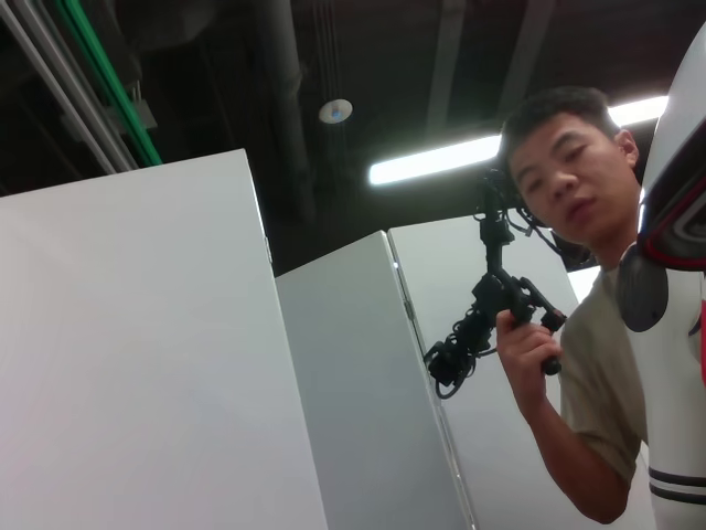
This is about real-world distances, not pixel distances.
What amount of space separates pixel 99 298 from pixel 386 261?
2.319ft

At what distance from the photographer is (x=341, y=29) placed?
3.178 m

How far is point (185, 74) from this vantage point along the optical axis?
3.254 meters

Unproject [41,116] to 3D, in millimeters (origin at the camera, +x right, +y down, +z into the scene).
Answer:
(-1188, -594, 2651)

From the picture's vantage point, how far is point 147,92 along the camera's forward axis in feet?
10.610

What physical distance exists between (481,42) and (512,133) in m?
2.754

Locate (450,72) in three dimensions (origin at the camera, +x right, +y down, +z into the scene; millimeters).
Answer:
(570, -1066, 3666)

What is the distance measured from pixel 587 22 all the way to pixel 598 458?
3.104 meters

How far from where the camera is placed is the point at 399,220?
5.047 meters

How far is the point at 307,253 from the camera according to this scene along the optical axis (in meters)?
4.768

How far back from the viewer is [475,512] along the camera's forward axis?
4.179 feet

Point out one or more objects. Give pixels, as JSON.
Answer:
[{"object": "person", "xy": [601, 342]}]

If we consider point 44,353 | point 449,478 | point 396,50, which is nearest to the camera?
point 44,353

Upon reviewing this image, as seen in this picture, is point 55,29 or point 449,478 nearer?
point 449,478

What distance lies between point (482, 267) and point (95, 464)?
0.923m

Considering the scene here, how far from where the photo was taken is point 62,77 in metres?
2.217

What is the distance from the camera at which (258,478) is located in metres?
0.829

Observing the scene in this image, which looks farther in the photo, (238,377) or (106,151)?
(106,151)
